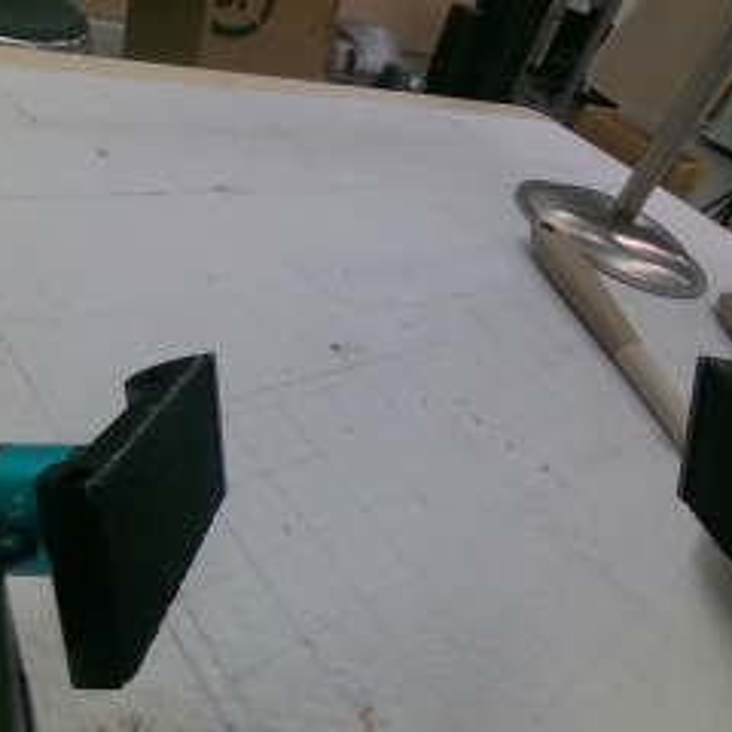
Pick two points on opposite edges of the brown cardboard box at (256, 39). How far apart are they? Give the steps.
Real size ~ 56.9 cm
Edge pixels: (126, 39), (330, 39)
Apparent size = 330 - 126 = 204 px
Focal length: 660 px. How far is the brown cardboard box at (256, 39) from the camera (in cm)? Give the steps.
Depth = focal length * real size / apparent size = 660 * 56.9 / 204 = 184.1 cm
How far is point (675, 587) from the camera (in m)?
0.22
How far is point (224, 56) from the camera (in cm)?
170.4
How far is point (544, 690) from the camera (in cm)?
17.1
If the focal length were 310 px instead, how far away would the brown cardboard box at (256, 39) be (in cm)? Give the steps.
Depth = focal length * real size / apparent size = 310 * 56.9 / 204 = 86.5 cm
